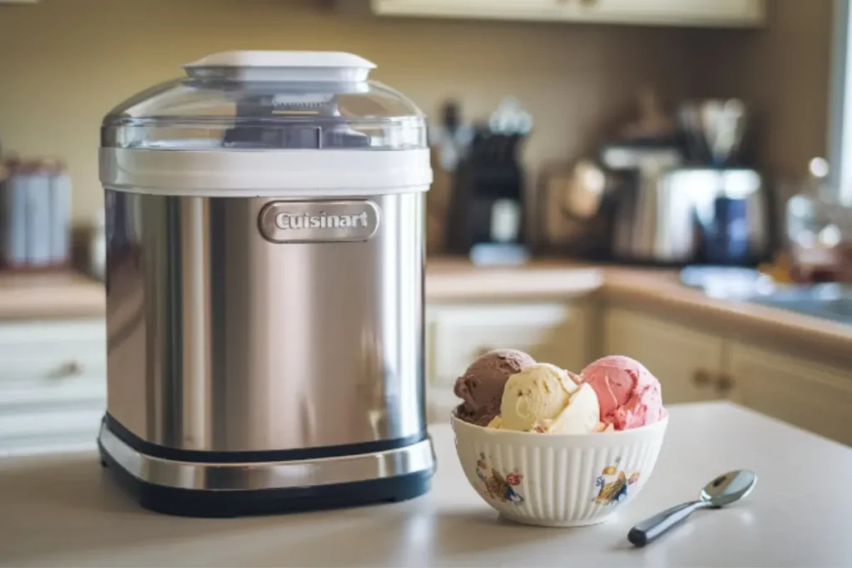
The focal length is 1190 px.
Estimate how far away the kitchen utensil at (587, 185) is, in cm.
298.4
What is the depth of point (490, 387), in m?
1.032
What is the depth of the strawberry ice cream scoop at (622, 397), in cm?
99.7
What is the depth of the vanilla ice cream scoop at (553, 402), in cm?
97.5
